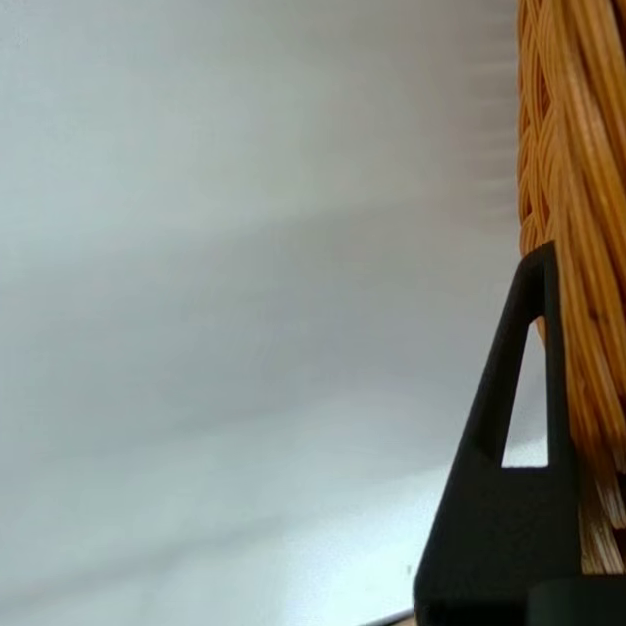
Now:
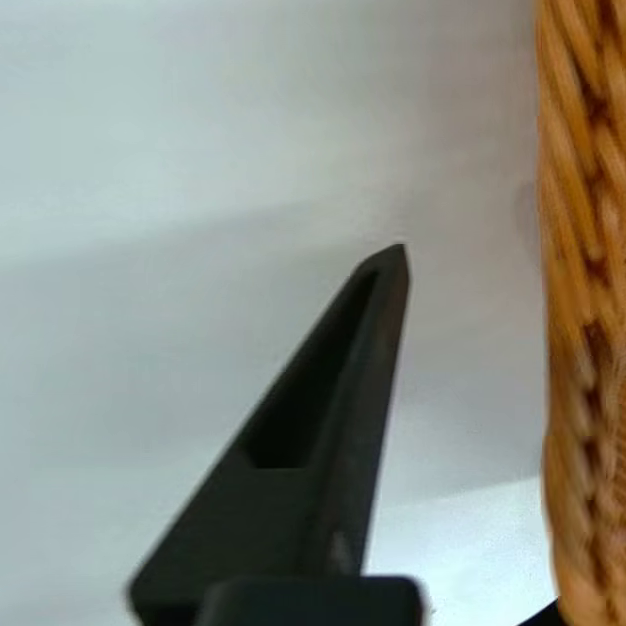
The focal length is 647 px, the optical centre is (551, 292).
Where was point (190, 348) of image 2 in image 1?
[111, 313]
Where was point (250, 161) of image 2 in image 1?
[156, 97]
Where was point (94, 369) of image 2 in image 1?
[1, 340]
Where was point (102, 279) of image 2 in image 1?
out of view
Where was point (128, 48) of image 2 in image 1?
out of view
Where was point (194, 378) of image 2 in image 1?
[120, 345]
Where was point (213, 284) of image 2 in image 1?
[129, 240]
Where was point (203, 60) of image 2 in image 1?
out of view
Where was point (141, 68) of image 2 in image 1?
out of view
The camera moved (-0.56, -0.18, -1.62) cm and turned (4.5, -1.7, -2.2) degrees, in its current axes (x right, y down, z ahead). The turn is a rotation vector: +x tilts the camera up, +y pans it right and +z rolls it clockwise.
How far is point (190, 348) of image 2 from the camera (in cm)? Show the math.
Same point in image 1: (111, 313)
Lens distortion: small
Without the rotation = (111, 313) rotated by (-4.5, 1.7, 2.2) degrees = (135, 347)
Parallax in x = 135 - 190 = -55 px
Pixels from centre = 135 - 551 = -416 px
Depth = (focal length · move right - pixels from centre · move ahead) / parallax = (647 · (-0.56) - (-416) · (-1.62)) / (-55) = (-362.32 - 673.92) / (-55) = -1036.24 / (-55) = 18.8 cm
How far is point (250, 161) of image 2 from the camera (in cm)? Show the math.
Same point in image 1: (156, 97)
Lens distortion: small
Without the rotation = (156, 97) rotated by (-4.5, 1.7, 2.2) degrees = (196, 140)
Parallax in x = 196 - 250 = -54 px
Pixels from centre = 196 - 551 = -355 px
Depth = (focal length · move right - pixels from centre · move ahead) / parallax = (647 · (-0.56) - (-355) · (-1.62)) / (-54) = (-362.32 - 575.1) / (-54) = -937.42 / (-54) = 17.4 cm
